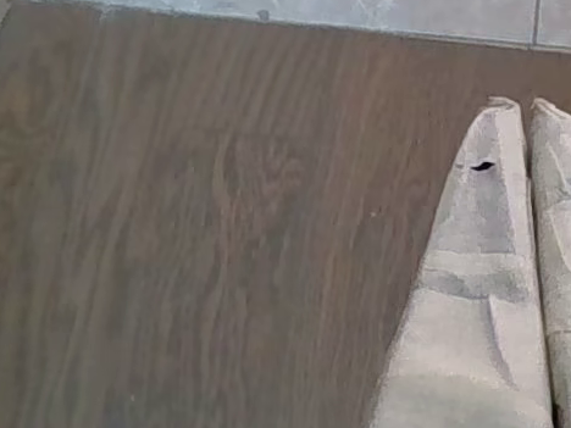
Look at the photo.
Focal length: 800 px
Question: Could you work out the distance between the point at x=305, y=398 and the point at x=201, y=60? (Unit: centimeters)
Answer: Around 37.4 cm.

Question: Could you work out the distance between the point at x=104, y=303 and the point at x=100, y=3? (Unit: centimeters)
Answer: Around 34.6 cm.

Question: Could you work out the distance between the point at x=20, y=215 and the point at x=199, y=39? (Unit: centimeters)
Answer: Around 25.1 cm.

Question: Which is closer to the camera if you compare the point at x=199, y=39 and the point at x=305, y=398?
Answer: The point at x=305, y=398 is nearer.

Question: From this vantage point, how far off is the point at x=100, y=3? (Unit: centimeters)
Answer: I'd say 92.0 cm.

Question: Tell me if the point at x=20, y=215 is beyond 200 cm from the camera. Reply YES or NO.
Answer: NO.

